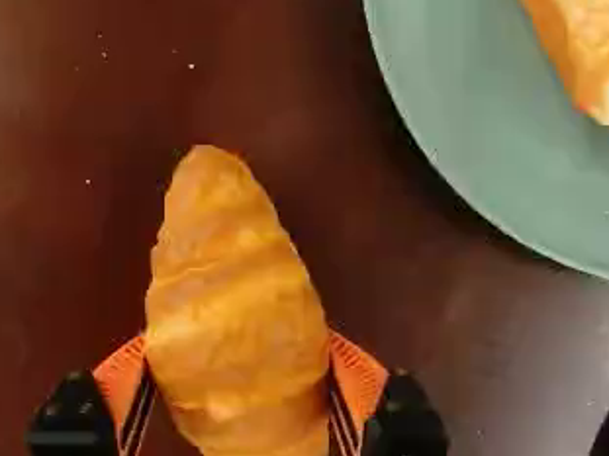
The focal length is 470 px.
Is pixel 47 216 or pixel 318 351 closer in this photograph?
pixel 318 351

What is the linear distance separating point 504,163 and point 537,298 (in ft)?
0.193

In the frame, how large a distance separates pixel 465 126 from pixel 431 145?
0.020 meters

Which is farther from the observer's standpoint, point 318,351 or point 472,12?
point 472,12

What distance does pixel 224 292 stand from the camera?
5.85 inches

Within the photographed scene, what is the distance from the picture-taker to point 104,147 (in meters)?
0.185

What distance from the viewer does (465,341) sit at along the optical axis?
20.4 centimetres

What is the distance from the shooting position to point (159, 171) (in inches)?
7.40

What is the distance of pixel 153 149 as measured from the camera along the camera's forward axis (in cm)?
18.8

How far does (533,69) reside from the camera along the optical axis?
20.3 centimetres

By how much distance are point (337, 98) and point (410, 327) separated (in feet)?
0.324

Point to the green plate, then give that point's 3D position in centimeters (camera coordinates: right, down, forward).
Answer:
(457, 122), at (5.8, -4.0, 19.5)

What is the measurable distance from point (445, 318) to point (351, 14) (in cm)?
12.9

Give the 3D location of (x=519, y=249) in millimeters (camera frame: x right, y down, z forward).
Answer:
(88, 10, 207)

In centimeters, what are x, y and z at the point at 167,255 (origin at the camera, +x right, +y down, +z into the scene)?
(-4.8, 1.0, 15.9)

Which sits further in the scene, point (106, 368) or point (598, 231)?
point (598, 231)

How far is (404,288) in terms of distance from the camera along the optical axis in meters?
0.200

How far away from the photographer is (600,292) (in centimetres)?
21.1
